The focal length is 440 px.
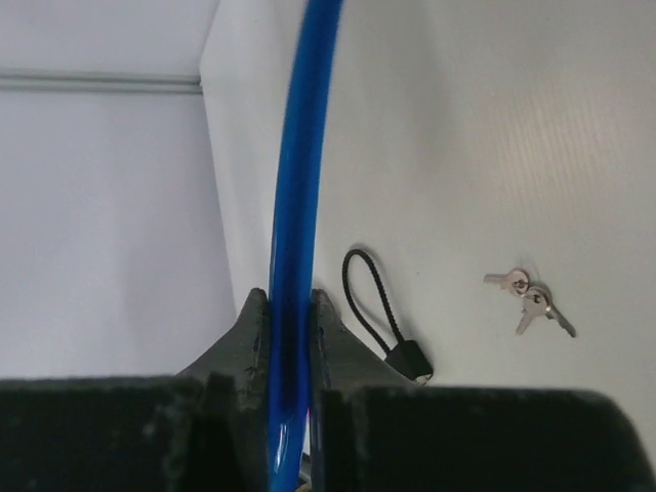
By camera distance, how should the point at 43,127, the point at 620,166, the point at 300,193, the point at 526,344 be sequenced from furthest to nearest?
the point at 43,127
the point at 526,344
the point at 620,166
the point at 300,193

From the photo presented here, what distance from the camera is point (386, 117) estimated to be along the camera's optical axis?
35.3cm

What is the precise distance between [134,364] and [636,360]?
777mm

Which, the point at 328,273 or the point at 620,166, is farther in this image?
the point at 328,273

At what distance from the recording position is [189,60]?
849mm

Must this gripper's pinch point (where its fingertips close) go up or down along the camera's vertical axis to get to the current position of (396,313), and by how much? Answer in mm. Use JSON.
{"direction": "down", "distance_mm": 37}

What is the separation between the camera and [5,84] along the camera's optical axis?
0.760 meters

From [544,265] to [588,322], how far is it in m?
0.035

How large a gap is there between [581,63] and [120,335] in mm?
797

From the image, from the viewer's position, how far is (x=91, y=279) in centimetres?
77.8

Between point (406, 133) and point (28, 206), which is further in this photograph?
point (28, 206)

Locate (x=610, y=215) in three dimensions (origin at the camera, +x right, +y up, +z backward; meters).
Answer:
(0.130, 0.014, -0.213)

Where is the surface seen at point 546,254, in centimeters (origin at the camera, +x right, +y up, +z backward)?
(11.6, -0.5, -24.3)

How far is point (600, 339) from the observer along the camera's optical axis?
224mm

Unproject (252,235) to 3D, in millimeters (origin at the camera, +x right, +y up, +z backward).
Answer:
(-118, 17, -679)

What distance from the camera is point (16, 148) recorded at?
76.1 centimetres

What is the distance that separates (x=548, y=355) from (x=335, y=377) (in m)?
0.211

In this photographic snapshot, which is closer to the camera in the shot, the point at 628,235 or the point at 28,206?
the point at 628,235

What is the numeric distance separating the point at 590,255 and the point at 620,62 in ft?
0.289

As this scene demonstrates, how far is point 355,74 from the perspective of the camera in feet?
1.265

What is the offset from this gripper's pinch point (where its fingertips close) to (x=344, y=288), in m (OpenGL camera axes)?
(0.028, -0.023, -0.284)

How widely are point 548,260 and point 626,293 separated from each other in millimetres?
40

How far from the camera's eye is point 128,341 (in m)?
0.787

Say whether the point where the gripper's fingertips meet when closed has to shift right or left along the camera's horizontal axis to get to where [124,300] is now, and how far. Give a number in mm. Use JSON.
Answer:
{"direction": "left", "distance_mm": 369}

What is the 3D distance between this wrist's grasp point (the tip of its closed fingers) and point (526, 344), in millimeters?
173

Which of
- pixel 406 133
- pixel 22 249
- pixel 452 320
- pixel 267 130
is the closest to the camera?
pixel 452 320

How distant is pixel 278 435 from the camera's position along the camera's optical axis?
4.65 inches
